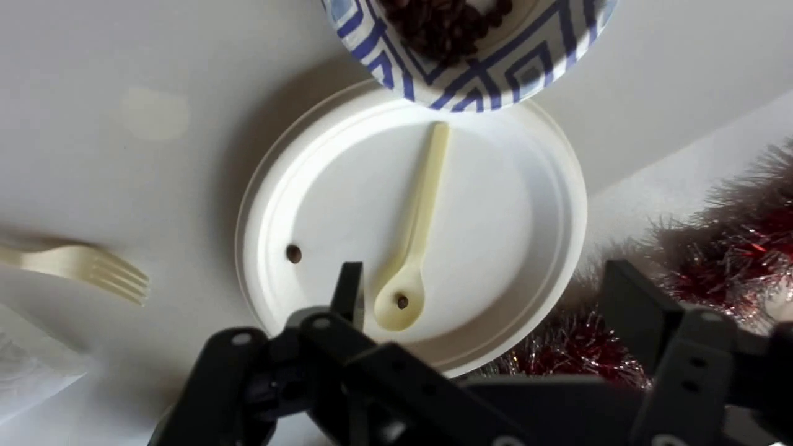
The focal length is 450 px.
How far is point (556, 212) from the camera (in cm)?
29.7
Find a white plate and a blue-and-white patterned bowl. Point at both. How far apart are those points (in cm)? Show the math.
White plate: at (329, 189), depth ≈ 27.4 cm
Blue-and-white patterned bowl: at (530, 50), depth ≈ 23.2 cm
Gap in the image plane ≈ 12.8 cm
Depth gap = 27.4 - 23.2 = 4.2 cm
Straight-line distance = √(gap in the image plane² + depth gap²) = √(12.8² + 4.2²) = 13.5 cm
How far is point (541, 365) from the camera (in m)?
0.349
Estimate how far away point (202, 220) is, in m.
0.268
